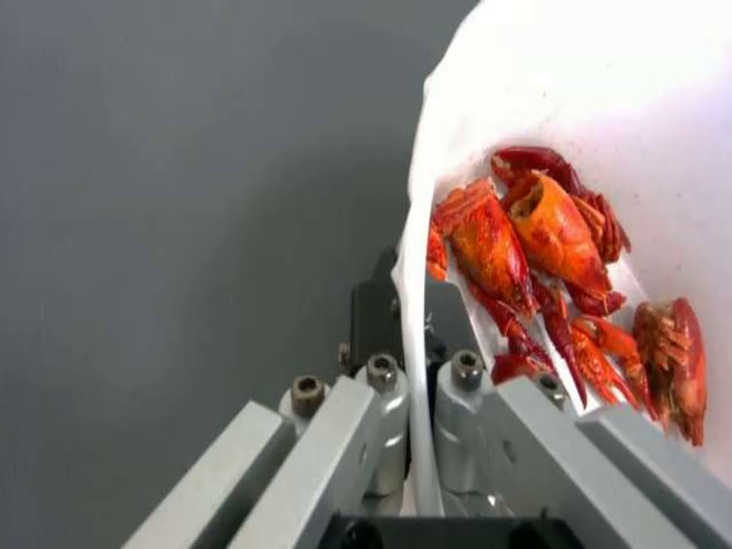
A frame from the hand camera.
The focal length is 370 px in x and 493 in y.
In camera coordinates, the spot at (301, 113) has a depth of 10 inches.
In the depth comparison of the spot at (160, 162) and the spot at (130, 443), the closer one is the spot at (130, 443).
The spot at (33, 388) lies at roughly 6 inches from the camera.
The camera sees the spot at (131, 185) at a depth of 8 inches.
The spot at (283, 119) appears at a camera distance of 9 inches.
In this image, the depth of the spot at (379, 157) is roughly 10 inches.
